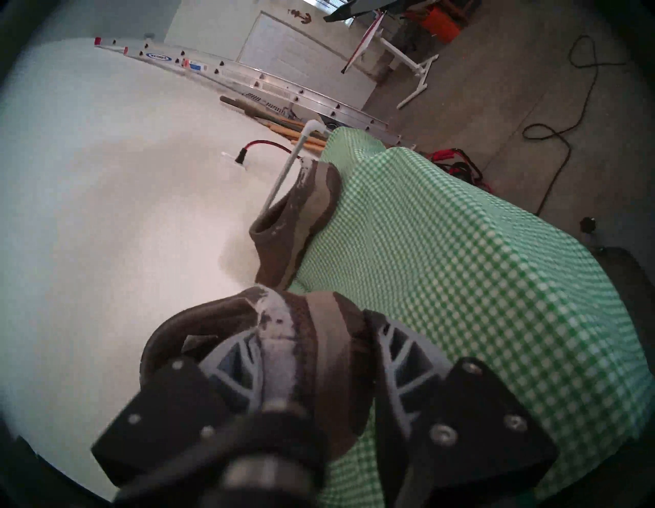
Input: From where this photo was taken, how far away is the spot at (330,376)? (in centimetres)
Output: 9.2 cm.
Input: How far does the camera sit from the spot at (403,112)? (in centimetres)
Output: 257.0 cm.
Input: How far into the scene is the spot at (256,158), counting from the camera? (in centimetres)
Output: 104.9 cm.
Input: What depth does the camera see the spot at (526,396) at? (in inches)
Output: 3.4 in.
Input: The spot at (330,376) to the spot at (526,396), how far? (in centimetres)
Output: 8.2 cm.
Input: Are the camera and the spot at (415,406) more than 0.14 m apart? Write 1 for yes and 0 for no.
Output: 0
